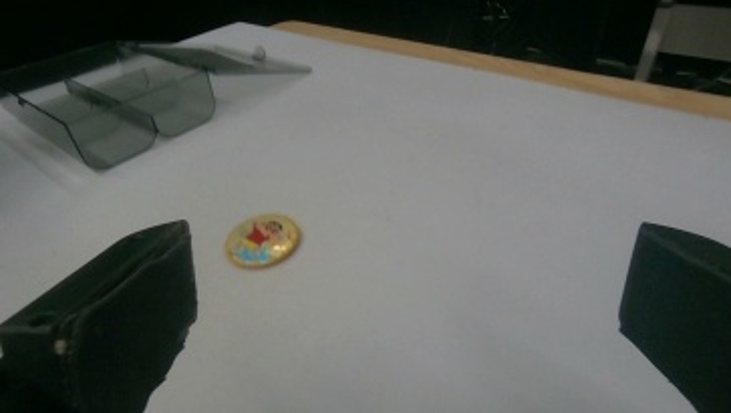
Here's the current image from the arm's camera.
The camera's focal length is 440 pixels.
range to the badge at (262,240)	0.257 meters
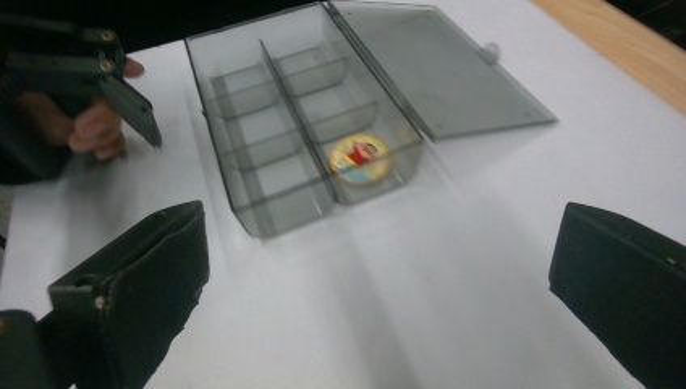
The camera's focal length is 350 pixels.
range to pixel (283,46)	0.333 meters
